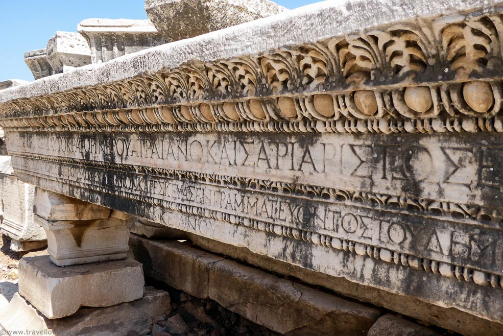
the stone pedestal block at (x=78, y=285) len = 0.63 m
depth reading for the stone pedestal block at (x=78, y=285) = 3.43 m
